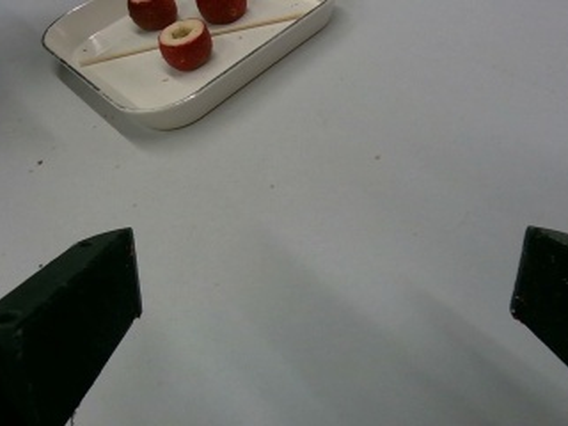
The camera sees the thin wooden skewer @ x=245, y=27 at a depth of 23.7 cm.
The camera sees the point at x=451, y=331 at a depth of 12.0 cm.
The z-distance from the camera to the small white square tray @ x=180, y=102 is 18.0 cm.
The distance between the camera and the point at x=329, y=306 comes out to 13.2 cm.
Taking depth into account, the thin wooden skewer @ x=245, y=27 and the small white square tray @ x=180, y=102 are 8.9 cm apart.
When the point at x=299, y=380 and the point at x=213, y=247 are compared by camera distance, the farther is the point at x=213, y=247.
